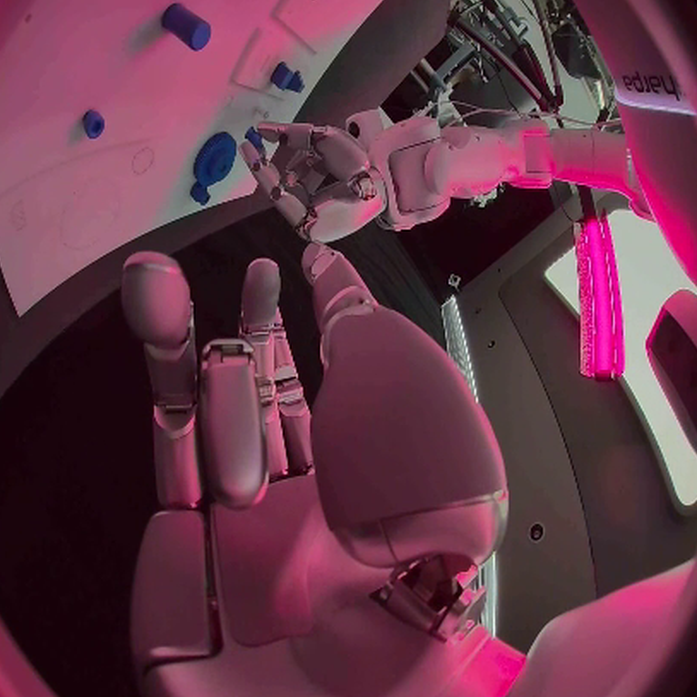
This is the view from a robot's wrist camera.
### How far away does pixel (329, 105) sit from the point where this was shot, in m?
0.346 m

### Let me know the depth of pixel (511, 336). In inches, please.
77.0 in

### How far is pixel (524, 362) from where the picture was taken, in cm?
171.8 cm

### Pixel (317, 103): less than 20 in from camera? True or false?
true

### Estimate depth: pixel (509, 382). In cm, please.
172.6 cm

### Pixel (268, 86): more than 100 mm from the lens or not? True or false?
true

